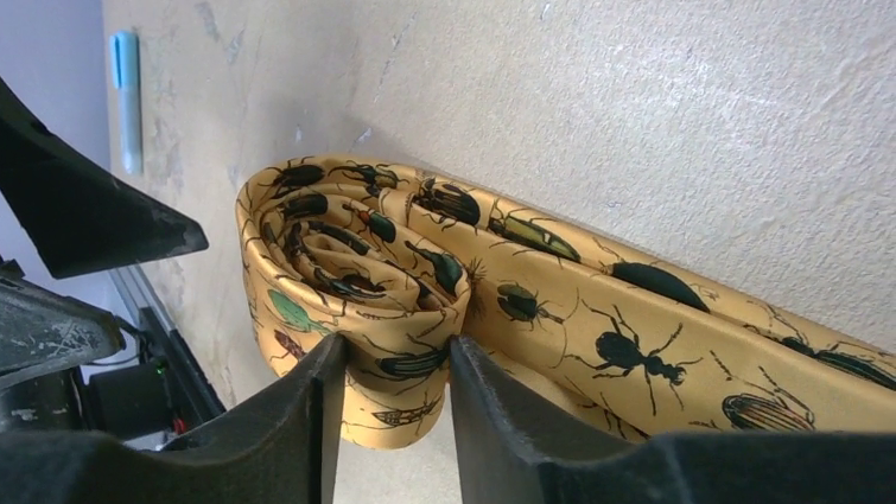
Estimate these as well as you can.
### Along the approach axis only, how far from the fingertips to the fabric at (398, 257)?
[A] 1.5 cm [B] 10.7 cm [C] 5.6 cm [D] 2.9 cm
D

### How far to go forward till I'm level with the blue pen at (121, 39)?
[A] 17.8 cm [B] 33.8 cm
B

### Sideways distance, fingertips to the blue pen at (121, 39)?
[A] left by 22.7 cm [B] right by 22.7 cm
A

